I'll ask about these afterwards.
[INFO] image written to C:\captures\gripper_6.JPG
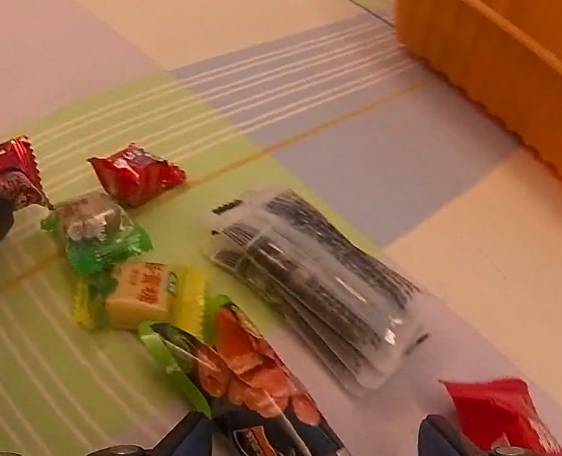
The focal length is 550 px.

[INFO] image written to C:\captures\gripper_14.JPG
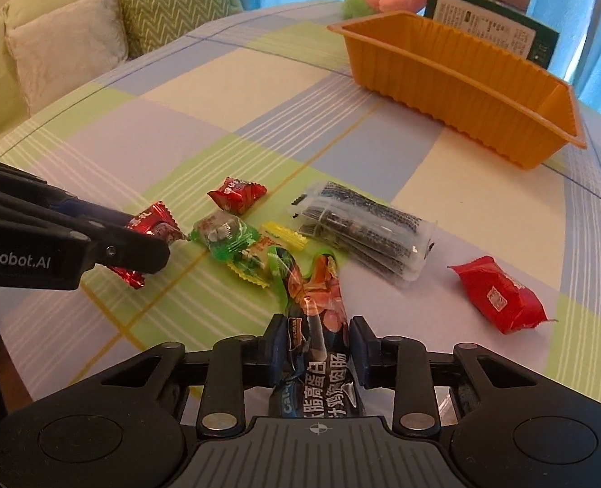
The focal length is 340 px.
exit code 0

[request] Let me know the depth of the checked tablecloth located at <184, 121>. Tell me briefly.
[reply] It's 28.8cm away.
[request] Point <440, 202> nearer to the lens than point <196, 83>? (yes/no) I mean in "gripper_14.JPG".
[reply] yes
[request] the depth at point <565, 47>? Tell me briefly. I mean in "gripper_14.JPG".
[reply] Looks like 44.4cm.
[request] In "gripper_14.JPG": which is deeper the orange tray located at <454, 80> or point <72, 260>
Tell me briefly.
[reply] It would be the orange tray located at <454, 80>.
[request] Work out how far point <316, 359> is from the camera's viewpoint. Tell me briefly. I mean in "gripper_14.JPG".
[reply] Maybe 12.3cm.
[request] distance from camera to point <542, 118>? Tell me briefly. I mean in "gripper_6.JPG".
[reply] That's 27.5cm.
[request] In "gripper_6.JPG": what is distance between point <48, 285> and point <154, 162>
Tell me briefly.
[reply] I get 6.4cm.
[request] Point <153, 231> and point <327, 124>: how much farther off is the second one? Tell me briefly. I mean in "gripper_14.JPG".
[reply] Around 12.1cm deeper.
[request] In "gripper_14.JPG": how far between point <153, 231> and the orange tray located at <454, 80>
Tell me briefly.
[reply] Close to 26.6cm.
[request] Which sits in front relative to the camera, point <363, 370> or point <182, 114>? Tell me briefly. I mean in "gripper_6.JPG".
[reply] Point <363, 370> is nearer.
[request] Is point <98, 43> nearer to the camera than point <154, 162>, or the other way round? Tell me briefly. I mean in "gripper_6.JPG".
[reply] Going with point <154, 162>.
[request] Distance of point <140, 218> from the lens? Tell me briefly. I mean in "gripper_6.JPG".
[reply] Looks like 20.9cm.
